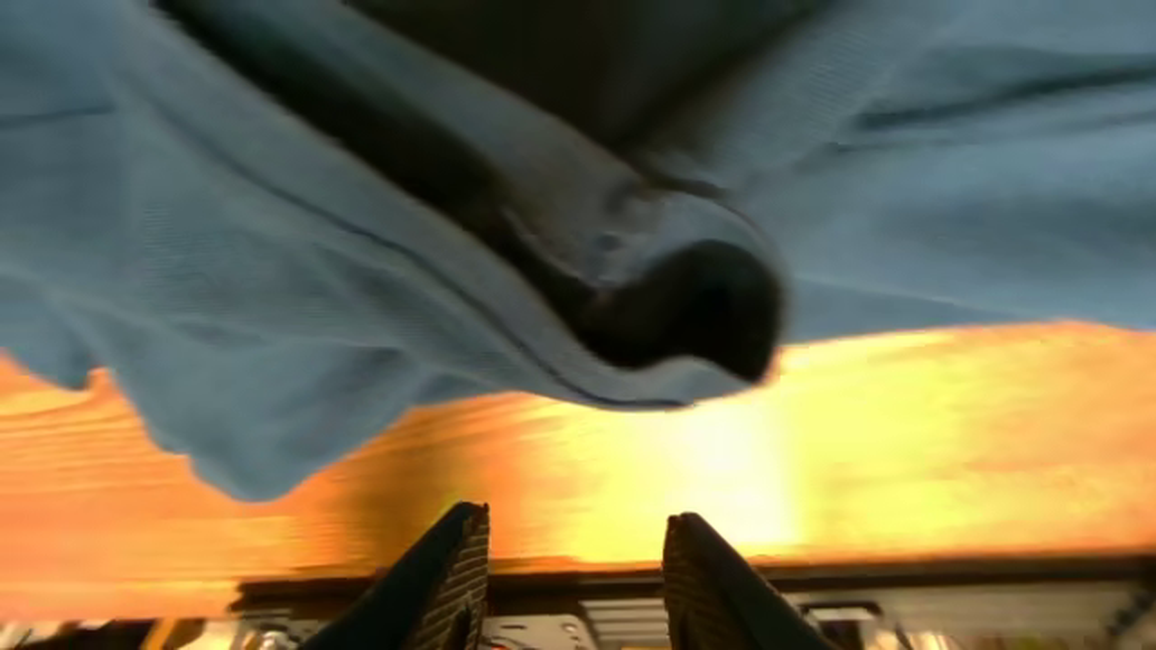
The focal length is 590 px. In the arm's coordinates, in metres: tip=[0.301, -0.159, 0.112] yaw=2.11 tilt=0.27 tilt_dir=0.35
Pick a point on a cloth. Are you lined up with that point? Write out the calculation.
Cloth: at (338, 233)
Going straight down, the gripper lands at: (589, 322)
Offset right in the image ~ -0.056 m
Offset up in the image ~ 0.017 m
Image right, in the arm's axes = (cos(yaw), sin(yaw)) = (cos(2.11), sin(2.11)) = (-0.513, 0.858)
Image up, in the arm's axes = (-sin(yaw), cos(yaw)) = (-0.858, -0.513)
Move = offset right * image right + offset up * image up = -0.056 * (-0.513, 0.858) + 0.017 * (-0.858, -0.513) = (0.014, -0.057) m
Target = tip + move = (0.301, -0.159) + (0.014, -0.057) = (0.315, -0.216) m
Distance to move = sqrt(0.014**2 + (-0.057)**2) = 0.059 m
Lined up (within 0.02 m)? 0.059 >= 0.02, so no
